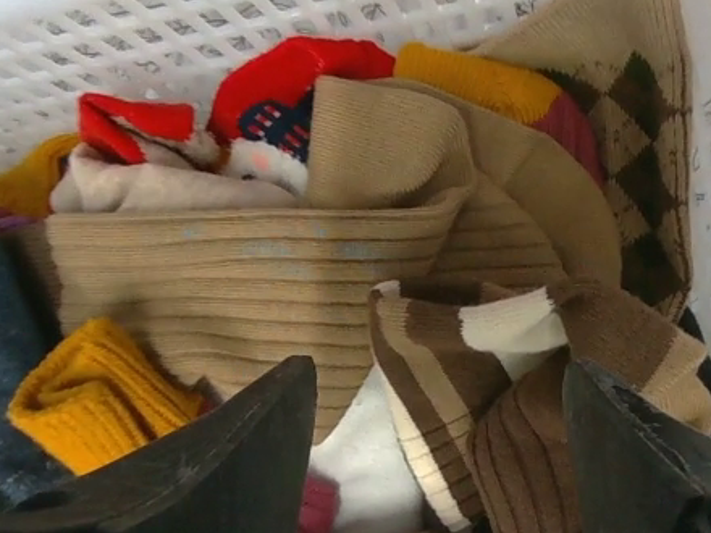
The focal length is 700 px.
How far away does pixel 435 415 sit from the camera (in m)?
0.19

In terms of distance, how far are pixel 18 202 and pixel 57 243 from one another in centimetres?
5.7

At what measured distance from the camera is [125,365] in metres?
0.20

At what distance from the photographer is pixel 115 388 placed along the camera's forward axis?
0.641 ft

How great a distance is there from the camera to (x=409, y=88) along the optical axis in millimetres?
198

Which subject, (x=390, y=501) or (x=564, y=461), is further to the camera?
(x=390, y=501)

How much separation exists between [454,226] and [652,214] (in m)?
0.06

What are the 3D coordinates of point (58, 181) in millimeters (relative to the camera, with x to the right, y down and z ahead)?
(-104, -30, 263)

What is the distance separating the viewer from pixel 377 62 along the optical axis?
207 millimetres

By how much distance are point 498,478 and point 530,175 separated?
92 mm

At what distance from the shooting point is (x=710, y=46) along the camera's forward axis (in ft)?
0.53

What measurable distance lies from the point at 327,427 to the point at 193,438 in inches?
4.24

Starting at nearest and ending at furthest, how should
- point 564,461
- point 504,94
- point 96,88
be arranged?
point 564,461, point 504,94, point 96,88

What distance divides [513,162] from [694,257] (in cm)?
6.1

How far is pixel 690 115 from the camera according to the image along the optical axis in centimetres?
17.8

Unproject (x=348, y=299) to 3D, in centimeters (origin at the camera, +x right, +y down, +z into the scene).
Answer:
(-0.1, 0.9, 19.3)

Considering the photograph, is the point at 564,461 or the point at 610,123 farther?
the point at 610,123

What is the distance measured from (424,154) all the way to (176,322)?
85 millimetres

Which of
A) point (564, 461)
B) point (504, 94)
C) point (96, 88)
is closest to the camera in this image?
point (564, 461)

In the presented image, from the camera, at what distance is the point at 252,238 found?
7.75 inches

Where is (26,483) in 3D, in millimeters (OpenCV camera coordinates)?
(-91, 61, 206)

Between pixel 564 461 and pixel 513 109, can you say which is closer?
pixel 564 461

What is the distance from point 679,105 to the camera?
0.18 m
